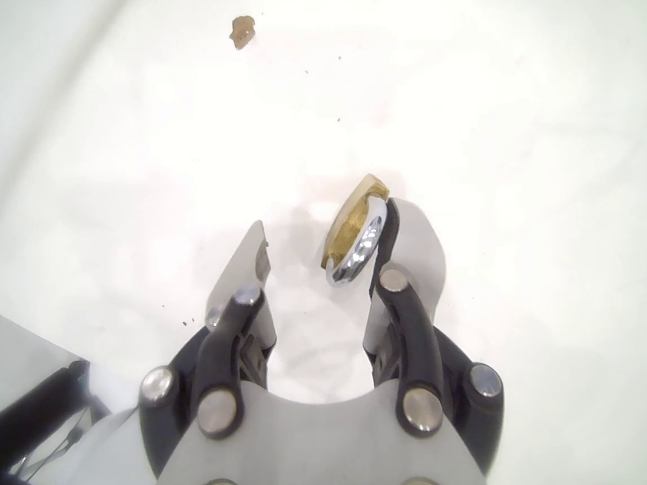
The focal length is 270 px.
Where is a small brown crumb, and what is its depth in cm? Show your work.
Position in the image: (242, 32)
Edge pixels: (241, 15), (243, 47)
Size in pixels = √((243 − 241)² + (47 − 15)²) = 32 px
True size ≈ 1.4 cm
Depth = focal length × true size ÷ size in pixels = 270 × 1.4 ÷ 32 = 11.8 cm
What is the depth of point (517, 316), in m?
0.158
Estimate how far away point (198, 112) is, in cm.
13.6
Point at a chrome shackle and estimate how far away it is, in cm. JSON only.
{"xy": [362, 256], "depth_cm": 8.3}
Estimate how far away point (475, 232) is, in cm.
14.5
